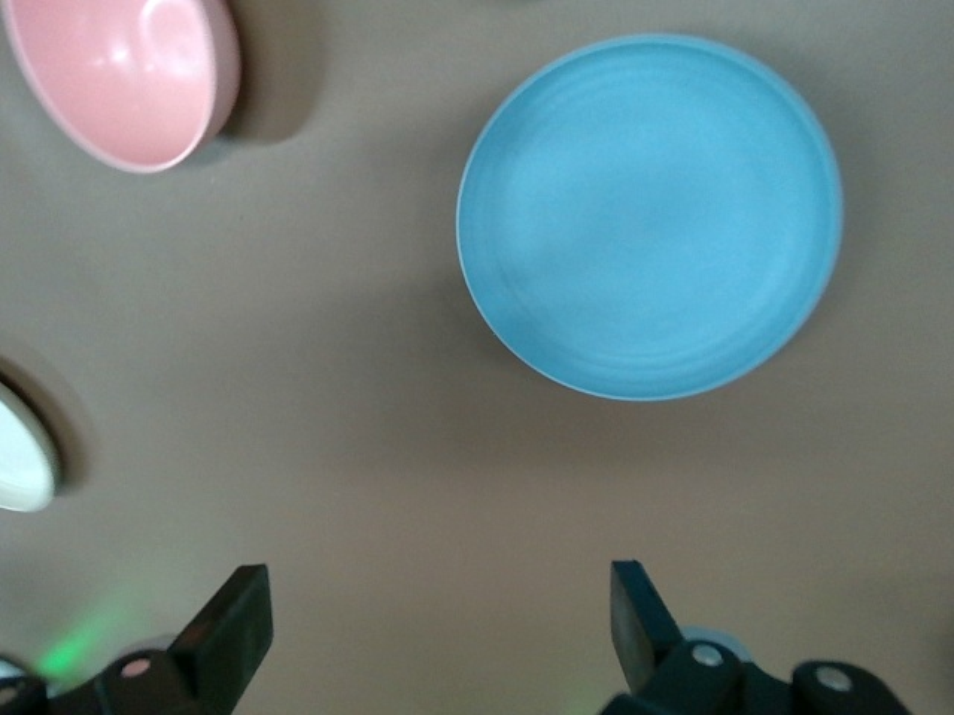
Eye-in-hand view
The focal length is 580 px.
Please say whether the light blue plate at pixel [649, 216] lies to the right of the robot's hand. Return JSON.
=> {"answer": true}
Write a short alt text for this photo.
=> A robot gripper reaches over a grey-beige surface holding a blue plate, a pink bowl and a partly visible white dish.
Which way should the end effector shift to line up with the pink bowl at pixel [127, 75], left or right? Return JSON.
=> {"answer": "left"}
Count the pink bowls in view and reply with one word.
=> One
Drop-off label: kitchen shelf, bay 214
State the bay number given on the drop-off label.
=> Bay 214
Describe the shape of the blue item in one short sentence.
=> It is round and nearly flat, with a thin rim.
